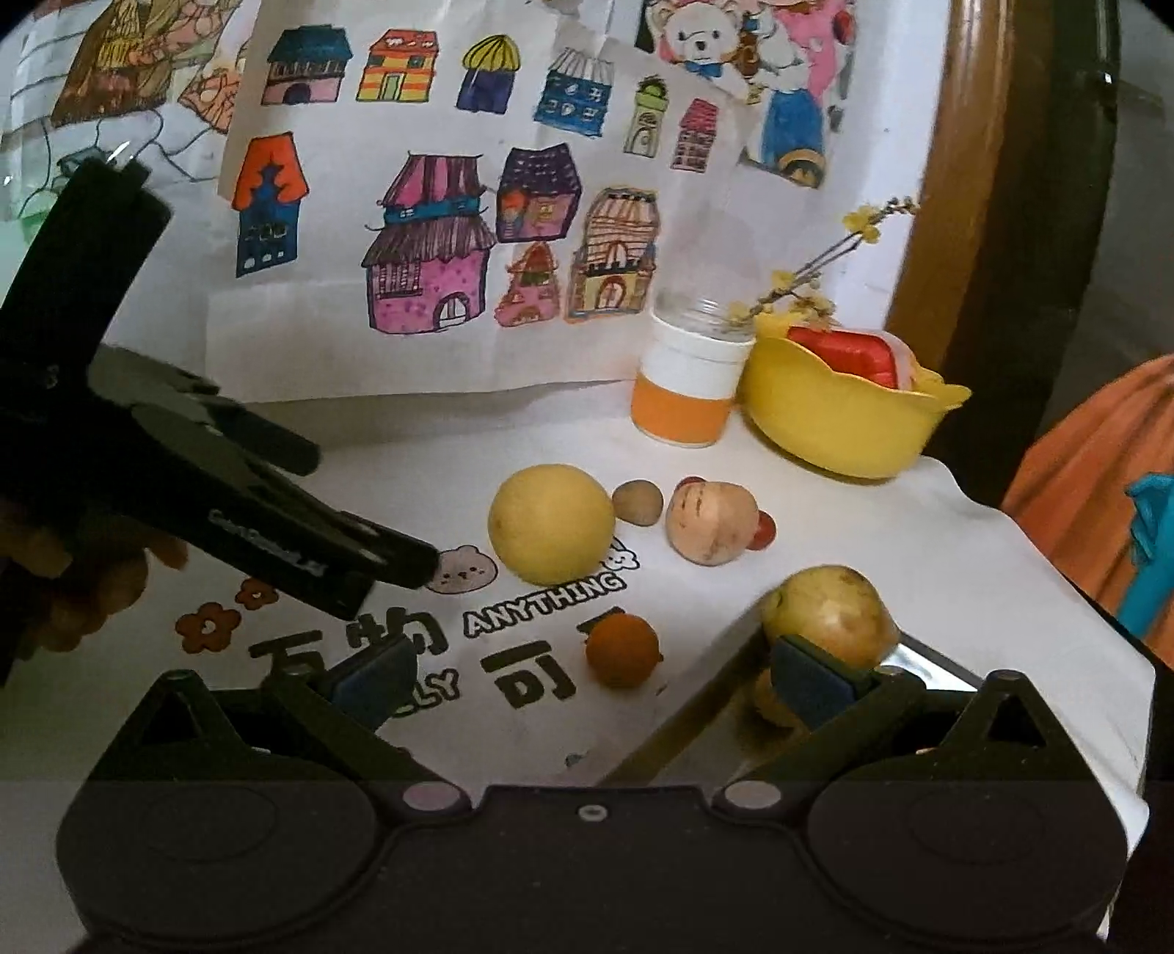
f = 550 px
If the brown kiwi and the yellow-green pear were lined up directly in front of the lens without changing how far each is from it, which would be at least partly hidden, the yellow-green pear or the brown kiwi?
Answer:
the brown kiwi
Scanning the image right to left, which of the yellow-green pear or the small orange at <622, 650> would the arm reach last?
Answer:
the small orange
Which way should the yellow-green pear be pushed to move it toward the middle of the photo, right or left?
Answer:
left
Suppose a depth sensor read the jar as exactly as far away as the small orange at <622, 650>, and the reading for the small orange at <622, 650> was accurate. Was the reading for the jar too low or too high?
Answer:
too low
